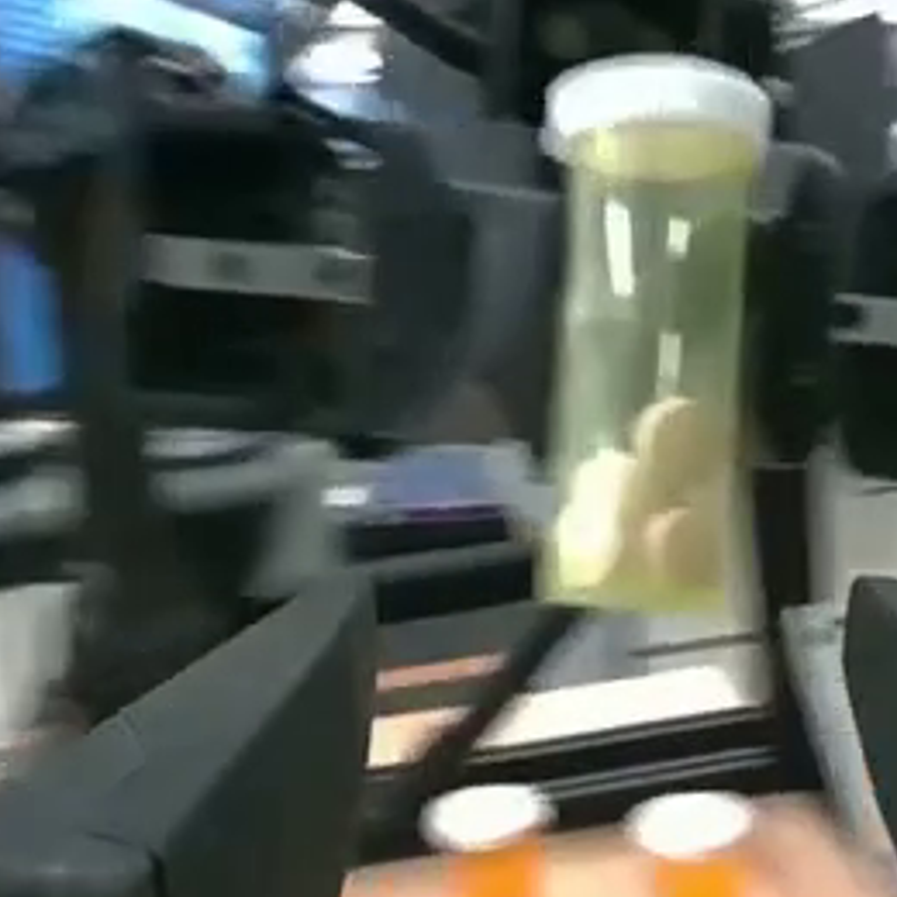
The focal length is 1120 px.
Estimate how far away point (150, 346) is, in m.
0.222
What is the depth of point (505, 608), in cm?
91.9
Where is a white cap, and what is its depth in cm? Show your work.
Position in the image: (684, 826)
Edge pixels: (629, 832), (749, 821)
Span in pixels = √((749 - 629)² + (832 - 821)²) = 121 px
Real span ≈ 5.2 cm
Depth = focal length · real span / span in pixels = 1120 · 5.2 / 121 = 48.1 cm
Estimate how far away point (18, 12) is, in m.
0.802
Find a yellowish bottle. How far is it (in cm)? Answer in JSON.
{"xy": [660, 119], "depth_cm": 16.0}
